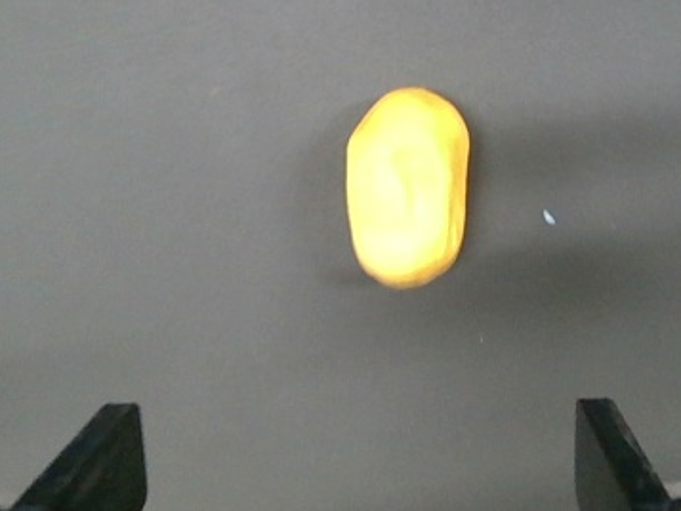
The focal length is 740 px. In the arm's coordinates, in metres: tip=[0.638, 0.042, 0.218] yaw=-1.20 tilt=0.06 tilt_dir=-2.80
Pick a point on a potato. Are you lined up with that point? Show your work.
Potato: pixel (407, 187)
Where the gripper would land: (386, 251)
Error right in the image: about 0.010 m
Error up in the image: about 0.028 m
Image right, in the arm's axes = (cos(yaw), sin(yaw)) = (cos(-1.20), sin(-1.20)) = (0.362, -0.932)
Image up, in the arm's axes = (-sin(yaw), cos(yaw)) = (0.932, 0.362)
Move = error right * image right + error up * image up = 0.010 * (0.362, -0.932) + 0.028 * (0.932, 0.362) = (0.030, 0.001) m
Goal = tip + move = (0.638, 0.042) + (0.030, 0.001) = (0.668, 0.043) m
Distance to move = sqrt(0.030^2 + 0.001^2) = 0.030 m
Lined up (within 0.02 m)? 0.030 >= 0.02, so no
